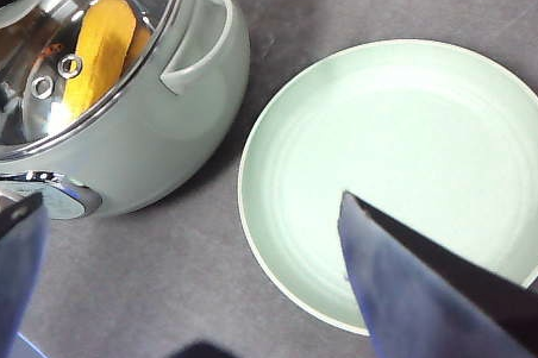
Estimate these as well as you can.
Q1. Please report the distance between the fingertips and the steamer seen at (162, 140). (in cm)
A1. Around 24.1 cm

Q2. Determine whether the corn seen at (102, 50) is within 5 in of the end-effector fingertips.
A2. No

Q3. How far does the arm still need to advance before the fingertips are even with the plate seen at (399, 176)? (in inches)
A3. Around 8.1 in

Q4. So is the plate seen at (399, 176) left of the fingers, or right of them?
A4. Right

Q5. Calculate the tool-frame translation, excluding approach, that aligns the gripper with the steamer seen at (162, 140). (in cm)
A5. Left: 2.1 cm; down: 8.8 cm

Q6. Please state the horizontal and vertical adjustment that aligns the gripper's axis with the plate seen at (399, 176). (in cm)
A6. Right: 13.9 cm; down: 10.7 cm

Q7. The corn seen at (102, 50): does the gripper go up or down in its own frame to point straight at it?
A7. Down

